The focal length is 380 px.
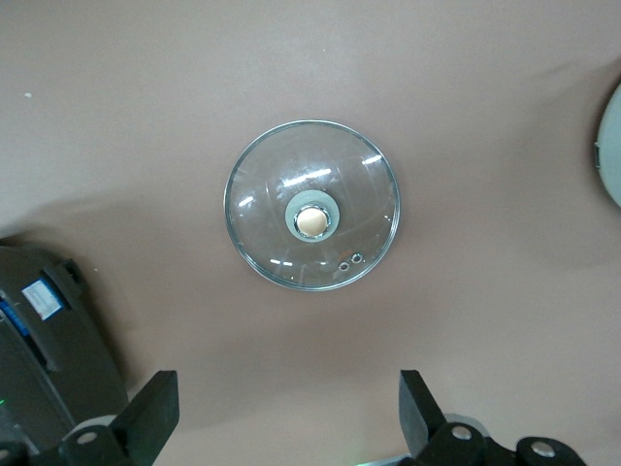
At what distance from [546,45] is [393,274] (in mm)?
345

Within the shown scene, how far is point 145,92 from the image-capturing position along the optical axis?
47.5cm

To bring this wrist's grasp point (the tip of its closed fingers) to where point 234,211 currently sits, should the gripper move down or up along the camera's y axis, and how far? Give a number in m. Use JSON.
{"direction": "up", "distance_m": 0.098}

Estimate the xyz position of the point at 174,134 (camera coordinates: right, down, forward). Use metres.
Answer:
(-0.183, -0.135, 0.491)

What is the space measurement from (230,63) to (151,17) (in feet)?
0.346

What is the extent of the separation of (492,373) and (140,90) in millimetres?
656

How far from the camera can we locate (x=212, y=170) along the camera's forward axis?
50.4cm

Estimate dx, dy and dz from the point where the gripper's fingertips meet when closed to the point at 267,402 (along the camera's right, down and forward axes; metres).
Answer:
(-0.066, 0.209, 0.451)

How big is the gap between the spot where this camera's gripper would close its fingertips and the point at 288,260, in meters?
0.374

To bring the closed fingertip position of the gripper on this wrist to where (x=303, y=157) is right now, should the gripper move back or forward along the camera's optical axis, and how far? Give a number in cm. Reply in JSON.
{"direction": "forward", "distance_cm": 32.9}

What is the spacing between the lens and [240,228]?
523mm

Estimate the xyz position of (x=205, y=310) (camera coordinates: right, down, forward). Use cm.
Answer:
(-16.3, 11.0, 56.7)

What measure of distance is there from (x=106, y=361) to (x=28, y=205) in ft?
0.806

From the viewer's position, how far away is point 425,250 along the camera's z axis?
0.534 m

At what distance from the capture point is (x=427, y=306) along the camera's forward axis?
0.560 meters

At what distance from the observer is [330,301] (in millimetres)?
559

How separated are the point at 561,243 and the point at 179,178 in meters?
0.540

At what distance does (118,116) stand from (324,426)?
566 mm

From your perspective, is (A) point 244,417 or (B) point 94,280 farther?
(A) point 244,417

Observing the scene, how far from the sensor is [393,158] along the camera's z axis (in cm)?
49.6

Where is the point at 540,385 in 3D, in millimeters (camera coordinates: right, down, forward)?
(366, 239, 599)

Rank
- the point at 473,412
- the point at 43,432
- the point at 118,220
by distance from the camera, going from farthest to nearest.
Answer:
the point at 473,412 > the point at 118,220 > the point at 43,432

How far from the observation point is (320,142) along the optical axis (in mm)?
488

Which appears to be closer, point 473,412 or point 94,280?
point 94,280

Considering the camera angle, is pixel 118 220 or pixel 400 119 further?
pixel 118 220

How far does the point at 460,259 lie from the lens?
1.761 ft

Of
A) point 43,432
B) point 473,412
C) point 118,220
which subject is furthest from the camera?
point 473,412
